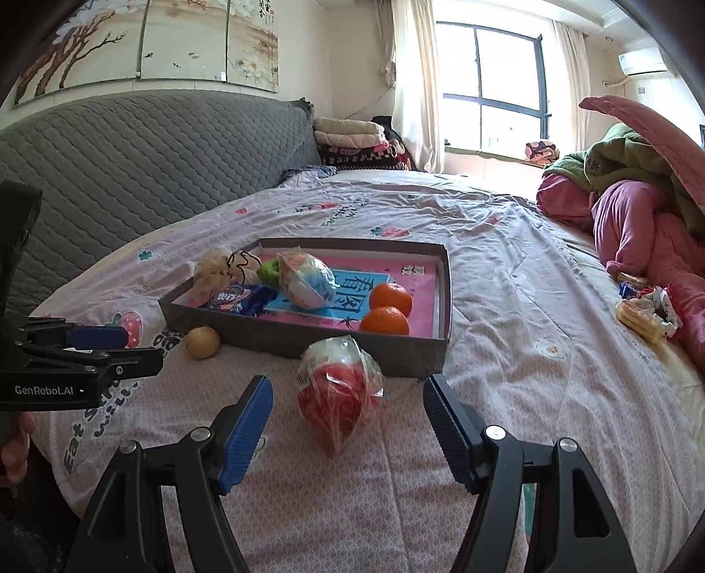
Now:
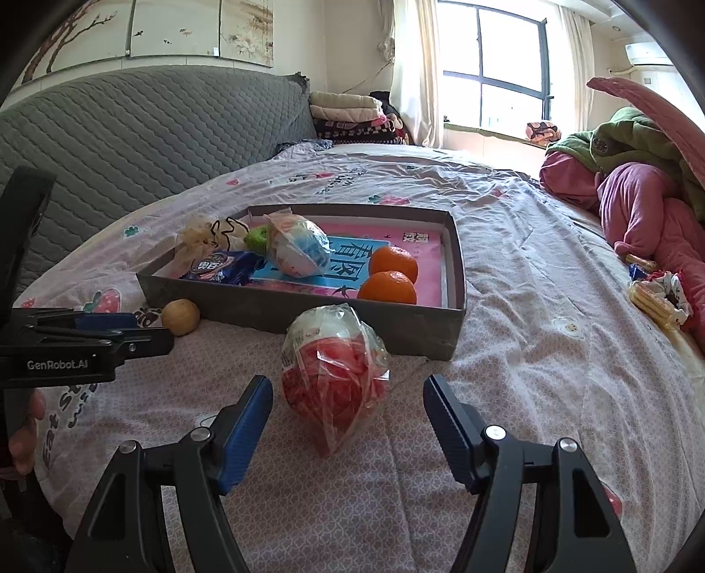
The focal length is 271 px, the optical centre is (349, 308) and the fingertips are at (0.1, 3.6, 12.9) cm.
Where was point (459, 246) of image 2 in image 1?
[449, 280]
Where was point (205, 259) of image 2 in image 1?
[223, 291]
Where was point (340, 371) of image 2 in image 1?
[344, 389]
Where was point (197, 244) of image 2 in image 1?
[214, 275]
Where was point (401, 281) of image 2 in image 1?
[396, 316]
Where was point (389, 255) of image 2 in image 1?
[387, 292]
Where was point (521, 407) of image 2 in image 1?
[495, 420]
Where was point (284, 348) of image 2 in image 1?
[299, 372]
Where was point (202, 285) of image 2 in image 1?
[223, 315]
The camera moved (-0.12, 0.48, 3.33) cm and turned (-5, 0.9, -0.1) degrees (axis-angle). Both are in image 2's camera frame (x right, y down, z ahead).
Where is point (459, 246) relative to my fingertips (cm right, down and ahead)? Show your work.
Match in image 1: (449, 280)
Lens distortion: too large to triangulate
Estimated depth ≈ 22.0 cm
Right of the camera ≈ 9.6 cm
Down from the camera ≈ -5.4 cm
Offset = (right, down, depth) - fingertips = (9.6, -5.4, 22.0) - (0.1, 3.6, 12.9) = (9.5, -9.0, 9.1) cm
Is that point where the fingertips would close? no
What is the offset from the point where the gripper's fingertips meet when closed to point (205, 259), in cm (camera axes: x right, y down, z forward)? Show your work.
Match in image 1: (223, 291)
Lens distortion: too large to triangulate
Estimated depth ≈ 23.1 cm
Right of the camera ≈ -13.9 cm
Down from the camera ≈ -4.7 cm
Offset = (right, down, depth) - fingertips = (-13.9, -4.7, 23.1) - (0.1, 3.6, 12.9) = (-14.0, -8.3, 10.2) cm
Is that point where the fingertips would close? no
